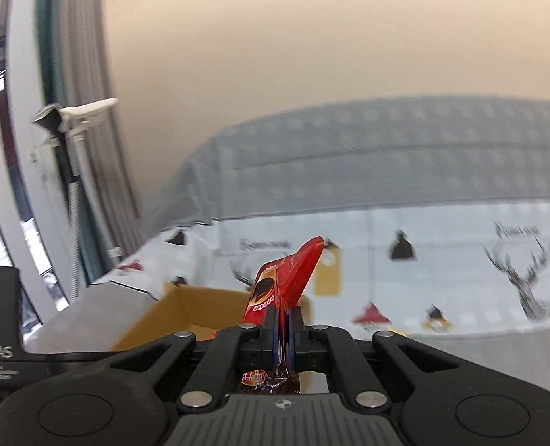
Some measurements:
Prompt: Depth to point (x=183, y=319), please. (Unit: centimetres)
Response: 58.2 cm

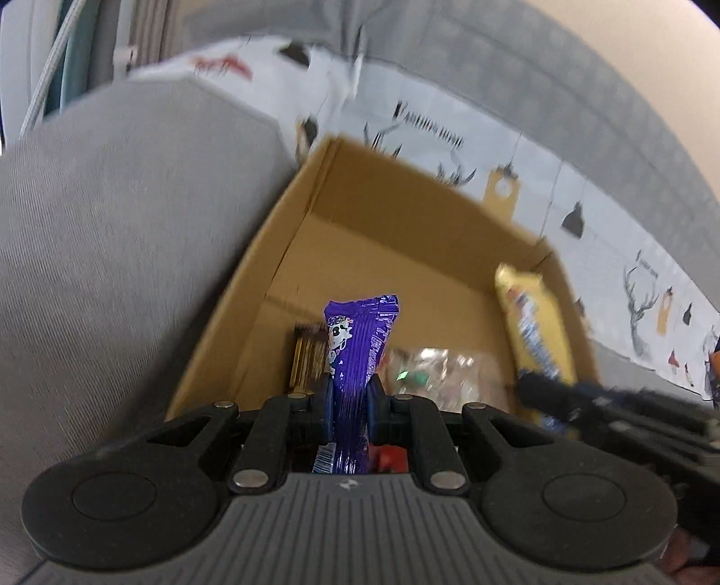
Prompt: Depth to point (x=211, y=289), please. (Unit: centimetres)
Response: 15.9 cm

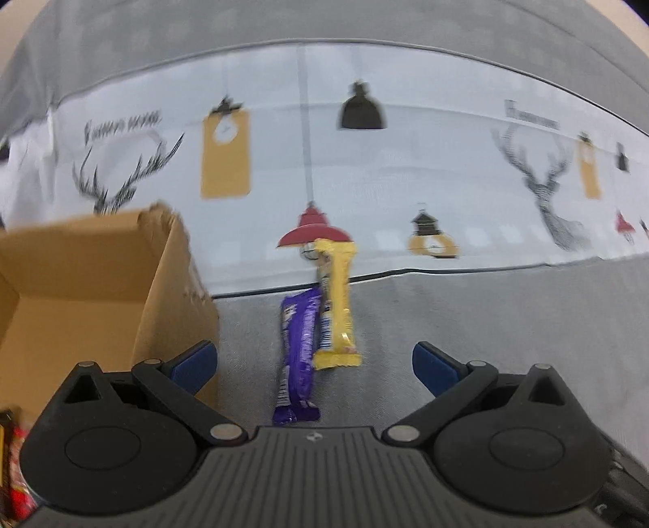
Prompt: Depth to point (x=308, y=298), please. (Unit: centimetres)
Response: 24.6 cm

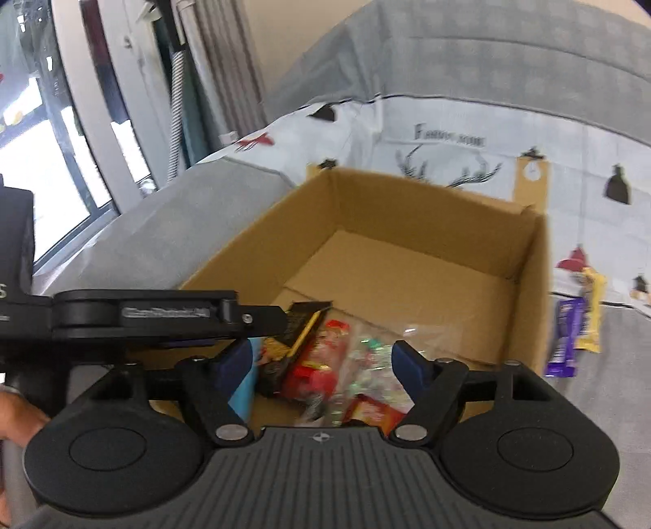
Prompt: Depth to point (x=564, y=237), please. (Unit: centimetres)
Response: 36.0 cm

